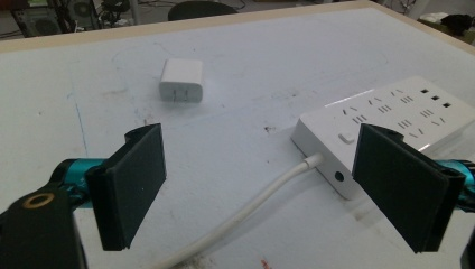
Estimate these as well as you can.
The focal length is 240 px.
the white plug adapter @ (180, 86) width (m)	0.043
